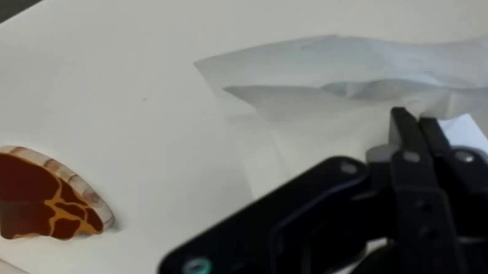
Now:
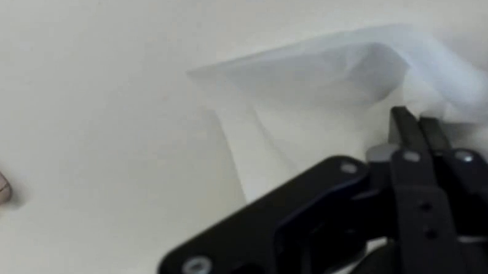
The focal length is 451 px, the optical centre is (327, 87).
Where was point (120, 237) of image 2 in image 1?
hidden
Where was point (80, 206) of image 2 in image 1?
[162, 236]
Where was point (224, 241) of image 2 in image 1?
on the gripper
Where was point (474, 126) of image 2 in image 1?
hidden
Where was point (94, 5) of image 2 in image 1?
[198, 113]
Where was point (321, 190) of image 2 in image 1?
on the gripper
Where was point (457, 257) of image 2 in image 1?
on the gripper
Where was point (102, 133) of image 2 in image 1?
[188, 192]
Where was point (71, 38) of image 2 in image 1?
[178, 130]
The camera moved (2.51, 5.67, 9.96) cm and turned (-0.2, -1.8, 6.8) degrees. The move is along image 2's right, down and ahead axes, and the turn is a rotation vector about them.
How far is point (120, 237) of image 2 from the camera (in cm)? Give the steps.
Same point in image 1: hidden, so can't triangulate
Depth by eye ≈ 20.9 cm
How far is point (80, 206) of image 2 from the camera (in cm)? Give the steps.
Same point in image 1: (162, 236)
Lens distortion: small
With the camera's turn undone = (162, 236) rotated by (0.2, 1.8, -6.8) degrees = (196, 250)
Shift in x = 196 − 80 = 116 px
Pixels from centre = 196 − 327 = -131 px
Depth = (focal length × move right − pixels from centre × move ahead) ÷ shift = (451 × 2.51 − (-131) × 9.96) ÷ 116 = (1132.01 − (-1304.76)) ÷ 116 = 2436.77 ÷ 116 = 21.0 cm
